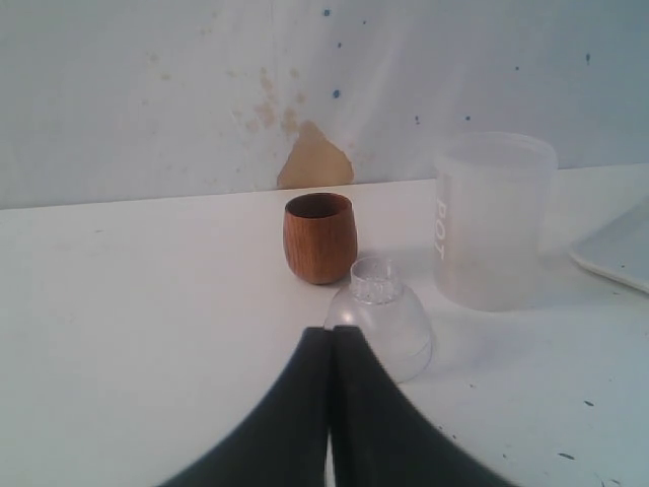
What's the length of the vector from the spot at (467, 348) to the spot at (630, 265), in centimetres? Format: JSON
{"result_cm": 21.8}
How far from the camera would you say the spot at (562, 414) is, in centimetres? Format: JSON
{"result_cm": 34.4}
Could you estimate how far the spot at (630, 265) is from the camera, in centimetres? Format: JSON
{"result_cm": 50.3}
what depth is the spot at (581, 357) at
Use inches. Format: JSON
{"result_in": 15.5}
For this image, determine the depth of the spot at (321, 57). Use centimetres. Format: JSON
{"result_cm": 68.2}
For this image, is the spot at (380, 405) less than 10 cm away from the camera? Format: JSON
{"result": true}
